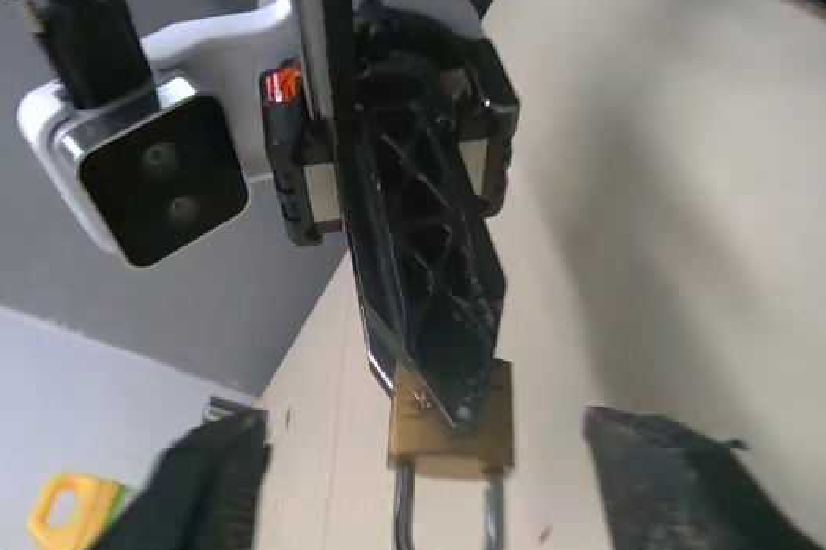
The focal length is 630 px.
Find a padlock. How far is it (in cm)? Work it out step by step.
Position in the image: (427, 446)
Edge pixels: (396, 477), (503, 477)
Apparent span = 503 − 396 = 107 px
Actual span ≈ 2.0 cm
Distance = focal length × actual span / apparent span = 630 × 2.0 / 107 = 11.8 cm
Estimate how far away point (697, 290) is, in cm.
20.7
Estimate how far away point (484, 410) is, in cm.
11.2
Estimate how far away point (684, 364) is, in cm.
19.9
